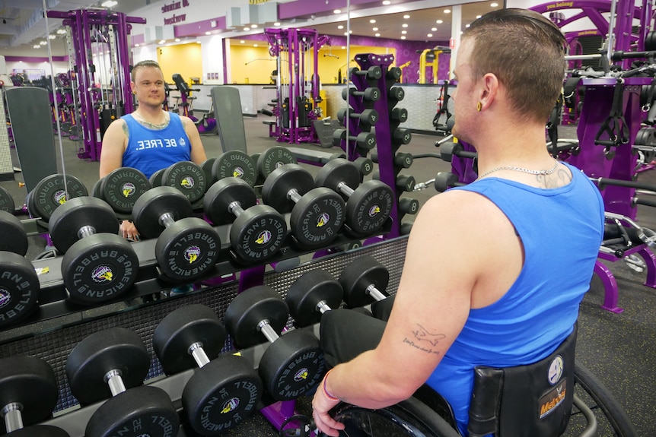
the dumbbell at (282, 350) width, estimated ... 147 millimetres
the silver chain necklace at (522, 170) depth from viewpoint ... 1011 millimetres
